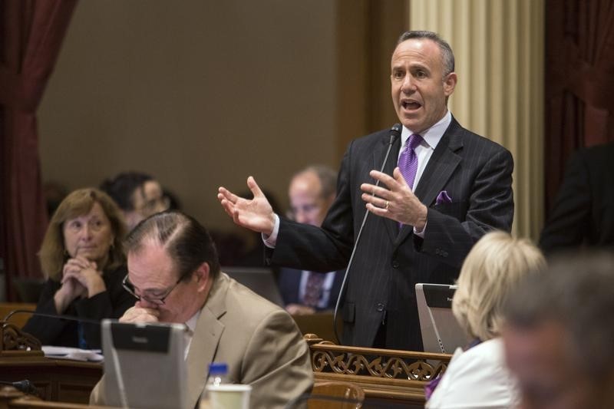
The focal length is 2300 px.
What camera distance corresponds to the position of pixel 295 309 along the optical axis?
13.3 m

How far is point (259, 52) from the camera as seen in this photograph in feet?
65.1

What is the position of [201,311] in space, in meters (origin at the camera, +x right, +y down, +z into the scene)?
(-0.29, 0.29, 6.27)

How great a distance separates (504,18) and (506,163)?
10.9ft

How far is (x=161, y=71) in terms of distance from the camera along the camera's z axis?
20.2 m

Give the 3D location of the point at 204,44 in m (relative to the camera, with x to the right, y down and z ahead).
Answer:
(-0.89, -1.40, 20.06)

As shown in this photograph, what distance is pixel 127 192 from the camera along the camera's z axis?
528 inches

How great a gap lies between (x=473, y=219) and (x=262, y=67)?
12.6 metres

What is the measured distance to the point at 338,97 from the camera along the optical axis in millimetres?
16969

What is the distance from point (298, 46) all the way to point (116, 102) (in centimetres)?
178

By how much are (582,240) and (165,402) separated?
1.53 m

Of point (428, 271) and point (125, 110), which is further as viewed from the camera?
point (125, 110)

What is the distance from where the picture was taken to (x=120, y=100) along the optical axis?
20.1 m

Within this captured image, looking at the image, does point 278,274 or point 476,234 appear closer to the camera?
point 476,234

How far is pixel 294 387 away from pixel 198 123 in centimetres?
1438

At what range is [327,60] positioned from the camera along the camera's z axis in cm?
1905

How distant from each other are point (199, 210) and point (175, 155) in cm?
58

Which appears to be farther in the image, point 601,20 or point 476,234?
point 601,20

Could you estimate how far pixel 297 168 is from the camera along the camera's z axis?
773 inches

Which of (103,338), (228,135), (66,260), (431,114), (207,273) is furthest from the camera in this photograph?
(228,135)

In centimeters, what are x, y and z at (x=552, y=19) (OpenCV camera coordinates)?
(121, -91, 1135)

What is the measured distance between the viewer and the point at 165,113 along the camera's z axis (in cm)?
2020

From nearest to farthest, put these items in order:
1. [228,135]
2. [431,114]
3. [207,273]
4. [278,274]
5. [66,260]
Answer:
1. [207,273]
2. [431,114]
3. [66,260]
4. [278,274]
5. [228,135]
